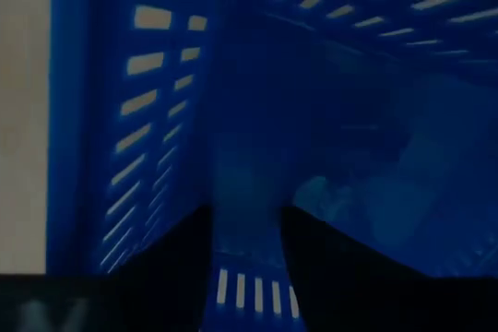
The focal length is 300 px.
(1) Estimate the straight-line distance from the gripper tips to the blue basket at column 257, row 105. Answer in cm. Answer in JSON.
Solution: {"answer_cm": 4.2}
